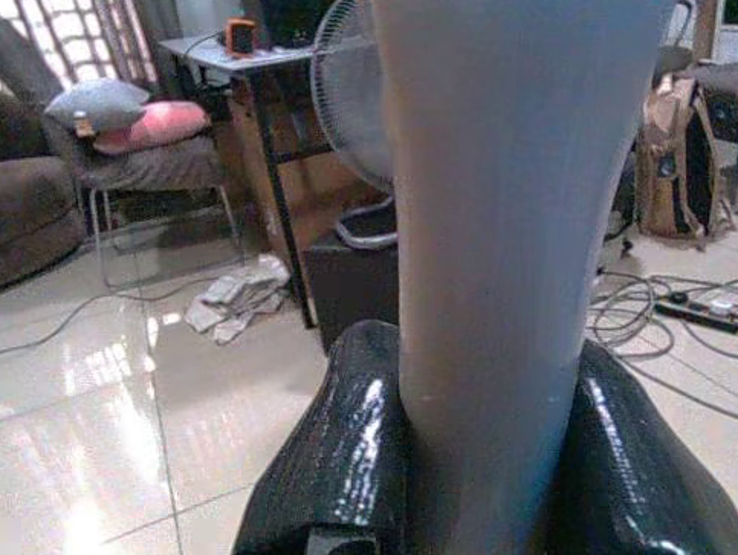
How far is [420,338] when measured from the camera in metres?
0.062

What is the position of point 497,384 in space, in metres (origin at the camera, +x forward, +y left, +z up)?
(0.061, -0.013, -0.011)

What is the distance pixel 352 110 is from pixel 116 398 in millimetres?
867

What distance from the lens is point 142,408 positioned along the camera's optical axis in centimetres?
143.1

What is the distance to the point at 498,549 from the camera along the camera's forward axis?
7.3cm

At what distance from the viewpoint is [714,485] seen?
59mm

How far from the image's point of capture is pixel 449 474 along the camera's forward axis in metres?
0.068

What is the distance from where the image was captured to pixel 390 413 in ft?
0.222

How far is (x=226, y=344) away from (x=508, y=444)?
1.604 meters

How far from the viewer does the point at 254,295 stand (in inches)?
67.26

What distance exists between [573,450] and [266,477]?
34 mm

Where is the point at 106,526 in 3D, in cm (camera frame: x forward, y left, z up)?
(112.9, 46.9, -44.7)

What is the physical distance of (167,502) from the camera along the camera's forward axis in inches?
45.67

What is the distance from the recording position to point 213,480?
1.187 meters

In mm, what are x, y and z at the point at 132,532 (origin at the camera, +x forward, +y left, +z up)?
(1108, 416, -451)
